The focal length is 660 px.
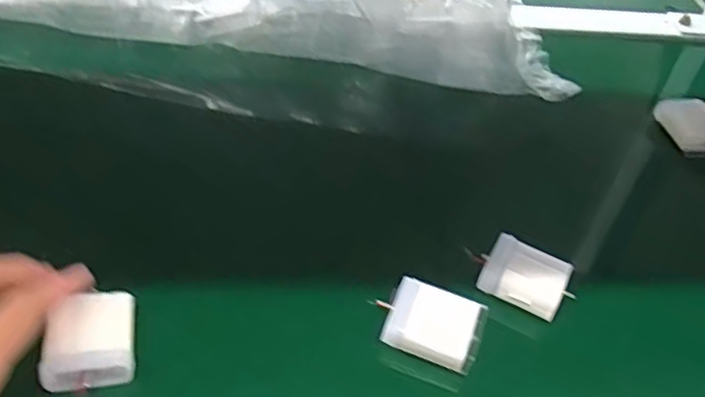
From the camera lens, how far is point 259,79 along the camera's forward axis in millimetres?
637

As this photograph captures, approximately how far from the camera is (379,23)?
0.556 m

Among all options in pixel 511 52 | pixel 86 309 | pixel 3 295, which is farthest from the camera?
pixel 511 52

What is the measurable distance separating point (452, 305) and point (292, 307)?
0.310 feet

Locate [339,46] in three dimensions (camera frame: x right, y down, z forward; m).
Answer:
(-0.011, -0.129, 0.559)

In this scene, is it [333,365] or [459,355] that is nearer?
[459,355]

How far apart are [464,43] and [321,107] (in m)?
0.161

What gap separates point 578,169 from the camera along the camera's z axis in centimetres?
83.4

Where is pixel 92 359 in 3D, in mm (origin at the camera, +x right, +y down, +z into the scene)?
(-132, 81, 334)

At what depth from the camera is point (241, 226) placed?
2.237ft

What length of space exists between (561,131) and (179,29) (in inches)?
18.98

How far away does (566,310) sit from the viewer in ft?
1.392

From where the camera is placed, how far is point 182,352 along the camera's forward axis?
14.15 inches

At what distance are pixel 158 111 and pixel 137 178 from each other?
71mm

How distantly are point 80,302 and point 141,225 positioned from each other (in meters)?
0.310

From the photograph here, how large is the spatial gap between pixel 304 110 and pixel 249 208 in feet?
0.386

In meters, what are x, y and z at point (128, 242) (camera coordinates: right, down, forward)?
(-0.219, 0.043, 0.647)

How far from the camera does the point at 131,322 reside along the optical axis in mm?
356

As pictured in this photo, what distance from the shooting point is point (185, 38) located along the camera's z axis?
57.9 centimetres

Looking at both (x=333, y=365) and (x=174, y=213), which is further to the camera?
(x=174, y=213)

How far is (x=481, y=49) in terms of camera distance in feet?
1.805

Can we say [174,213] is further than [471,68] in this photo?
Yes

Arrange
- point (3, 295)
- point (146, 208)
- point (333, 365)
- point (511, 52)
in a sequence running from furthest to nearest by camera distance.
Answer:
1. point (146, 208)
2. point (511, 52)
3. point (333, 365)
4. point (3, 295)
